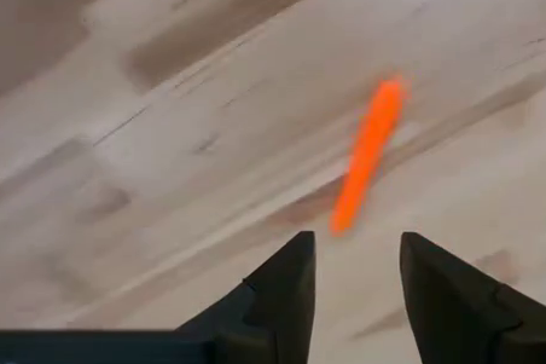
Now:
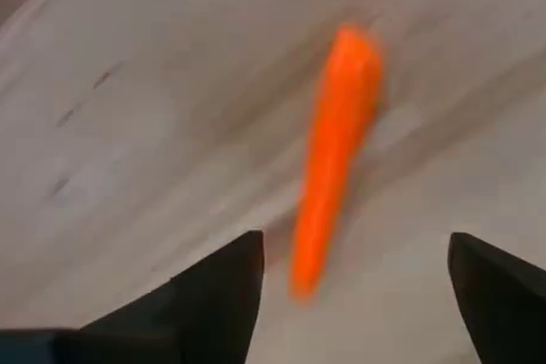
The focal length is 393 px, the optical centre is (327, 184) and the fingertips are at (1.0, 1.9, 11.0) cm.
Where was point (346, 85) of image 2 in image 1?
[383, 108]
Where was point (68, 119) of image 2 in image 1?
[224, 108]
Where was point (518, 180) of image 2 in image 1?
[465, 174]
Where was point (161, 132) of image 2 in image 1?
[273, 122]
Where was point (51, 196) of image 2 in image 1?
[197, 151]
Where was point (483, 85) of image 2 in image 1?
[452, 115]
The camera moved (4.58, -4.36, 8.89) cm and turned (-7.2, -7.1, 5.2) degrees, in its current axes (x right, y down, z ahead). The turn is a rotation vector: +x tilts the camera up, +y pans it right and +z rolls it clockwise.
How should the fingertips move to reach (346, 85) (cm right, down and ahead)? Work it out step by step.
Match in image 1: (383, 108)
Lens distortion: small
Without the rotation = (383, 108) rotated by (7.2, 7.1, -5.2) degrees = (427, 45)
Shift in x = 427 - 346 = 81 px
Pixels from centre = 427 - 327 = 100 px
Depth = (focal length * move right - pixels from centre * move ahead) / shift = (393 * 4.58 - 100 * 8.89) / 81 = (1799.94 - 889) / 81 = 910.94 / 81 = 11.2 cm
Right of the camera = (x - centre x) * depth / focal length = (346 - 327) * 11.2 / 393 = 0.5 cm
Down from the camera = (y - centre y) * depth / focal length = (85 - 184) * 11.2 / 393 = -2.8 cm
Offset = (right, down, depth) - fingertips = (0.5, -2.8, 11.2) - (1.0, 1.9, 11.0) = (-0.5, -4.7, 0.2) cm
Would the fingertips close on that exact spot? no
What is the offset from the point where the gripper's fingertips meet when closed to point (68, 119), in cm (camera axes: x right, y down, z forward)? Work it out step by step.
Match in image 1: (224, 108)
Lens distortion: small
Without the rotation = (224, 108) rotated by (7.2, 7.1, -5.2) degrees = (264, 66)
Shift in x = 264 - 68 = 196 px
Pixels from centre = 264 - 327 = -63 px
Depth = (focal length * move right - pixels from centre * move ahead) / shift = (393 * 4.58 - (-63) * 8.89) / 196 = (1799.94 - (-560.07)) / 196 = 2360.01 / 196 = 12.0 cm
Right of the camera = (x - centre x) * depth / focal length = (68 - 327) * 12.0 / 393 = -7.9 cm
Down from the camera = (y - centre y) * depth / focal length = (119 - 184) * 12.0 / 393 = -2.0 cm
Offset = (right, down, depth) - fingertips = (-7.9, -2.0, 12.0) - (1.0, 1.9, 11.0) = (-8.9, -3.9, 1.0) cm
Would the fingertips close on that exact spot? no
